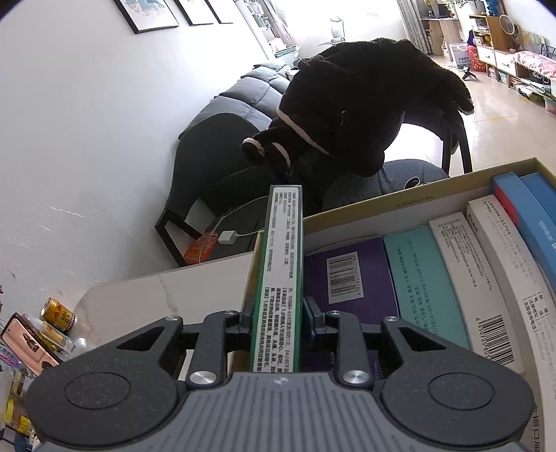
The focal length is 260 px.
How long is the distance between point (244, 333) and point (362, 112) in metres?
0.714

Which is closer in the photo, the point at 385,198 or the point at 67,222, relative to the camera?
the point at 385,198

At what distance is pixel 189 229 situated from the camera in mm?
1046

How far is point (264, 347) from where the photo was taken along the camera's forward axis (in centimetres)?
8.9

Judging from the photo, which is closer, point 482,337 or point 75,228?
point 482,337

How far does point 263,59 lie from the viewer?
9.103ft

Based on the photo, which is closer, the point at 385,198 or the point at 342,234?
the point at 385,198

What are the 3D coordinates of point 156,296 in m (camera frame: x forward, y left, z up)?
(0.413, 0.218, -0.097)

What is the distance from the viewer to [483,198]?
14.5 cm

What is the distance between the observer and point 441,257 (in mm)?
156

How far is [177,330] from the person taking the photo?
0.260ft

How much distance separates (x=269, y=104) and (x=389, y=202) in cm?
176.3

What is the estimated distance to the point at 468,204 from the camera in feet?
0.493

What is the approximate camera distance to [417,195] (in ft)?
0.541

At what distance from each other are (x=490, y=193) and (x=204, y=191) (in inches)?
42.63

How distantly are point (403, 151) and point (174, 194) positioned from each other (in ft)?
4.914

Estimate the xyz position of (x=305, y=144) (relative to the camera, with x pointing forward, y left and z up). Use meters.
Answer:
(0.719, -0.073, 0.279)

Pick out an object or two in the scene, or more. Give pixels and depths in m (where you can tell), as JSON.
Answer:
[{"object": "purple box", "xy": [347, 275], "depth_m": 0.179}, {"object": "cardboard box", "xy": [410, 204], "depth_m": 0.170}, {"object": "blue box", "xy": [524, 216]}, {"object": "teal box", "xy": [420, 275], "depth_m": 0.156}, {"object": "green-edged medicine box", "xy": [279, 278], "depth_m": 0.111}, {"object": "white box", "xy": [466, 275], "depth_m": 0.135}]
